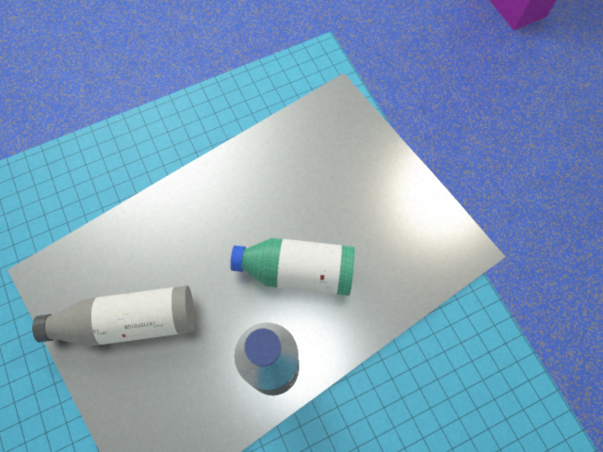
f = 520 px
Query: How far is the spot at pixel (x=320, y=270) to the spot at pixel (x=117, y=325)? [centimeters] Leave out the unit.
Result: 23
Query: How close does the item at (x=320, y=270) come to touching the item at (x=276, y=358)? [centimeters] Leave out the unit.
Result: 6
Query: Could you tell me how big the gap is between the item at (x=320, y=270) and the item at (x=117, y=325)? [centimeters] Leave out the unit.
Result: 5
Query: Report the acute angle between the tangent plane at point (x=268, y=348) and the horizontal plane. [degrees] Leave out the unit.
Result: 0
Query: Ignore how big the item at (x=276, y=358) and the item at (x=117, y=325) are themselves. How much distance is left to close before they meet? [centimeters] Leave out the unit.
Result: 7
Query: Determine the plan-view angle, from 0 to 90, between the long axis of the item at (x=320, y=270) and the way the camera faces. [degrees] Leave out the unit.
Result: 83
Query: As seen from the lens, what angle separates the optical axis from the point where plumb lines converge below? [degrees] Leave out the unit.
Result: 21
